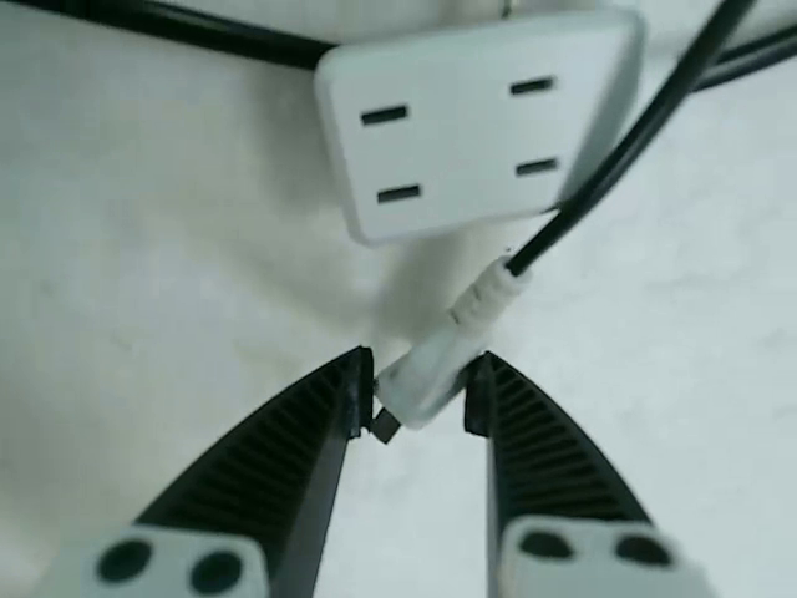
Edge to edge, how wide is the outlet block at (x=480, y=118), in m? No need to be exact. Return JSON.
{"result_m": 0.03}
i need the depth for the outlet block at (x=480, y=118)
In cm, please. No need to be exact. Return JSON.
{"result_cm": 9}
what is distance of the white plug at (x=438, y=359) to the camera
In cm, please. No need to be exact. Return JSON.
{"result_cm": 12}
